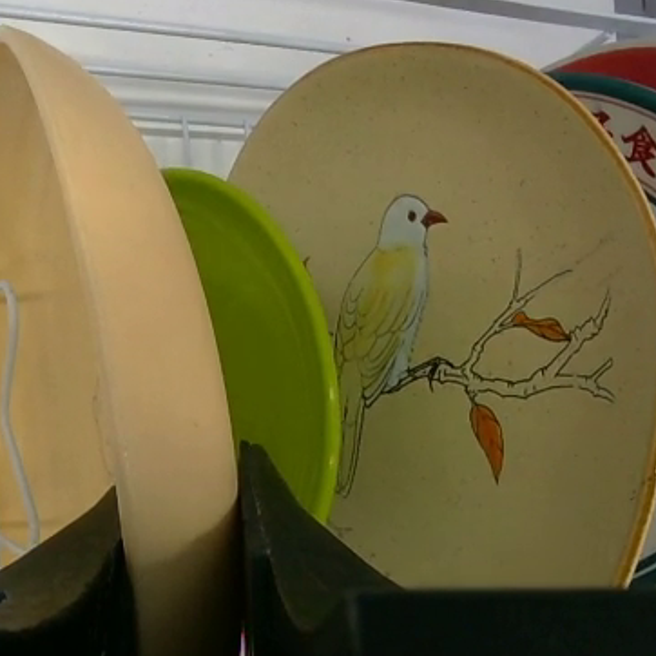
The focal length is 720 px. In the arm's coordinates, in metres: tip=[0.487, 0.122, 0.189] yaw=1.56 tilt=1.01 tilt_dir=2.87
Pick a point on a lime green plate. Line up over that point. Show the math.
Lime green plate: pixel (265, 307)
Where the gripper would land: (74, 445)
Offset right in the image: about 0.033 m
Offset up in the image: about 0.040 m
Image right, in the arm's axes = (cos(yaw), sin(yaw)) = (cos(1.56), sin(1.56)) = (0.011, 1.000)
Image up, in the arm's axes = (-sin(yaw), cos(yaw)) = (-1.000, 0.011)
Move = offset right * image right + offset up * image up = 0.033 * (0.011, 1.000) + 0.040 * (-1.000, 0.011) = (-0.040, 0.033) m
Target = tip + move = (0.487, 0.122) + (-0.040, 0.033) = (0.447, 0.155) m
Distance to move = sqrt((-0.040)^2 + 0.033^2) = 0.052 m
Lined up to begin with (within 0.02 m)? 0.052 >= 0.02, so no
